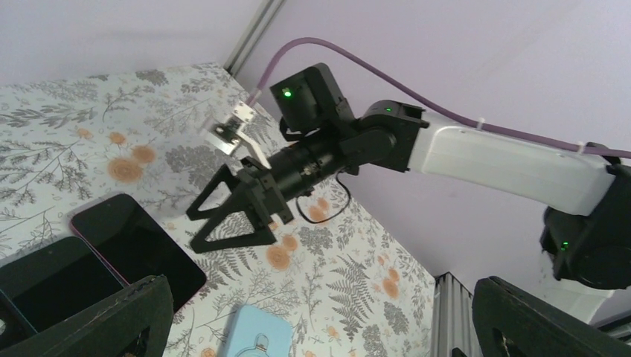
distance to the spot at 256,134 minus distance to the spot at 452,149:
0.32 m
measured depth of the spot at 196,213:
0.39 m
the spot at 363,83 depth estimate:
0.70 m
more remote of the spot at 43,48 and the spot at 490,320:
The spot at 43,48
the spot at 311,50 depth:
0.71 m
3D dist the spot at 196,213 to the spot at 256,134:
0.29 m
